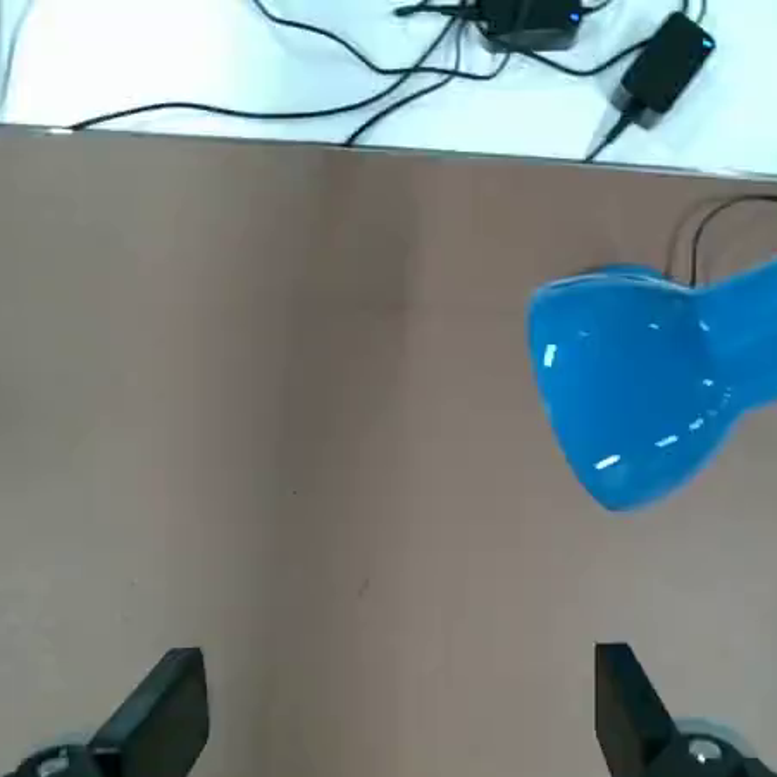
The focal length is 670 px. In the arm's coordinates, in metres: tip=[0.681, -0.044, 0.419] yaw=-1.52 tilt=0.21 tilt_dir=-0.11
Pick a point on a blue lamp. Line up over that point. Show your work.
Blue lamp: at (650, 366)
Spot straight below the gripper: (420, 523)
Error right in the image ~ 0.092 m
Error up in the image ~ 0.082 m
Image right, in the arm's axes = (cos(yaw), sin(yaw)) = (cos(-1.52), sin(-1.52)) = (0.051, -0.999)
Image up, in the arm's axes = (-sin(yaw), cos(yaw)) = (0.999, 0.051)
Move = error right * image right + error up * image up = 0.092 * (0.051, -0.999) + 0.082 * (0.999, 0.051) = (0.087, -0.088) m
New position = tip + move = (0.681, -0.044) + (0.087, -0.088) = (0.768, -0.132) m
Length of the move = sqrt(0.087**2 + (-0.088)**2) = 0.124 m
Lined up already (within 0.02 m)? 0.124 >= 0.02, so no
